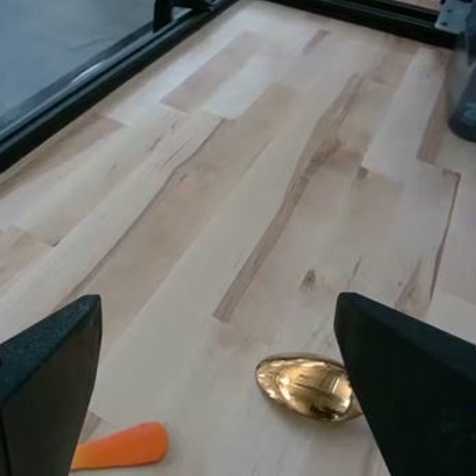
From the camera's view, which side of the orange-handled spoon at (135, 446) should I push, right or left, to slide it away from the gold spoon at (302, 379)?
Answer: right
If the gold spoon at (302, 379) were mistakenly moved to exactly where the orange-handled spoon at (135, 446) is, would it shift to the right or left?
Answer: left
